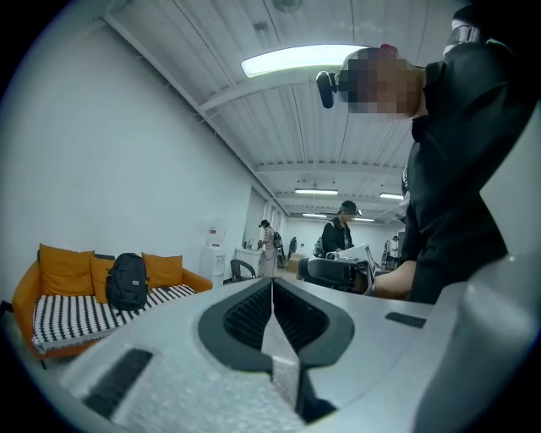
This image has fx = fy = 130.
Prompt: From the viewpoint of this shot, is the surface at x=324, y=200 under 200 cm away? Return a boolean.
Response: False

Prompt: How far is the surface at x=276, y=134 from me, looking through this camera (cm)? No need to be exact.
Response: 200 cm, roughly.

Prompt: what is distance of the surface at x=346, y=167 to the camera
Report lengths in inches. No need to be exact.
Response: Around 94 in.

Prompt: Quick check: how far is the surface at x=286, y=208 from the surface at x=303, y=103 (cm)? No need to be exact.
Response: Looks like 376 cm.

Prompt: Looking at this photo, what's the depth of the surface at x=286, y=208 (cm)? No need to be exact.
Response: I'd say 491 cm.

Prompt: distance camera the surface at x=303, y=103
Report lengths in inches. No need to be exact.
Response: Approximately 53 in.

